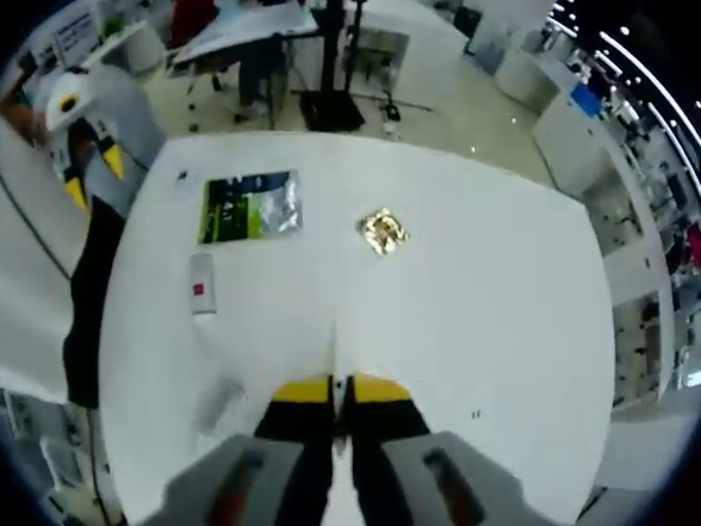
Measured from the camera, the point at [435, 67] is 1296 mm away.
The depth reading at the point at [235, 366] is 272 mm.
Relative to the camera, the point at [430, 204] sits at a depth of 401 mm.
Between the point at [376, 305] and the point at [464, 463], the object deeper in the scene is the point at [376, 305].
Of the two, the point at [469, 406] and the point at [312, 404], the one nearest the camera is the point at [312, 404].
